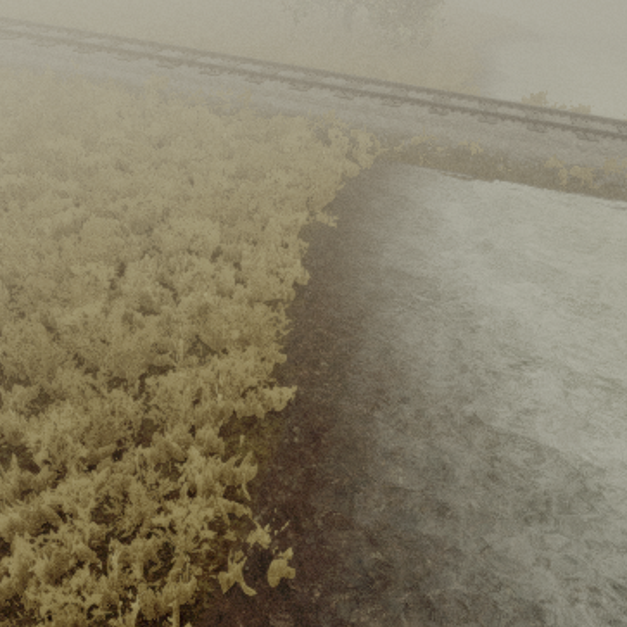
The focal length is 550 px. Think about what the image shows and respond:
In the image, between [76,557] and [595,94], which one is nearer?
[76,557]

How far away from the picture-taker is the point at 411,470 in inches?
250

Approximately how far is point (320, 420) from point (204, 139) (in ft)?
28.5

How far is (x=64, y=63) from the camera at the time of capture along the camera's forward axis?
1684 cm

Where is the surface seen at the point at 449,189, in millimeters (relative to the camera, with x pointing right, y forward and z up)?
(3340, 13147, 3043)

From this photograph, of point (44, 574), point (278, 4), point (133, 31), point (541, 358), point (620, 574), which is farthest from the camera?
point (278, 4)

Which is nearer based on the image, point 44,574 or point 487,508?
point 44,574

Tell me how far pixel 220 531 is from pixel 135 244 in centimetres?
551

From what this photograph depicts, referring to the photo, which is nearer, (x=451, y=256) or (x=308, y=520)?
(x=308, y=520)

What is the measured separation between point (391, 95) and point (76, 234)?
10.4 meters

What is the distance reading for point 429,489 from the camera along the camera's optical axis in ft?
20.2

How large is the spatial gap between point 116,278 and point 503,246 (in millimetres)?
7380

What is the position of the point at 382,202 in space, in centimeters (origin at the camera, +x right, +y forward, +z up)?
(155, 1208, 247)

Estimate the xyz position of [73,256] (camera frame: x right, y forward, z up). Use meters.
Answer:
(-3.46, 8.25, 0.85)

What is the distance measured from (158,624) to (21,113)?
12.5m

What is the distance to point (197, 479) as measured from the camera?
560cm

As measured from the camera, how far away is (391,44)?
2282cm

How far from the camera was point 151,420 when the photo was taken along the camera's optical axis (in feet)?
21.8

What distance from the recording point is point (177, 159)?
12.2 m

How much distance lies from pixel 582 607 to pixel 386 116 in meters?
13.1

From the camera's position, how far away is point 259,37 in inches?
920

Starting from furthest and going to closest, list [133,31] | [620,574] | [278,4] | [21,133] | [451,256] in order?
[278,4], [133,31], [21,133], [451,256], [620,574]

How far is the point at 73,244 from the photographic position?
9.21m
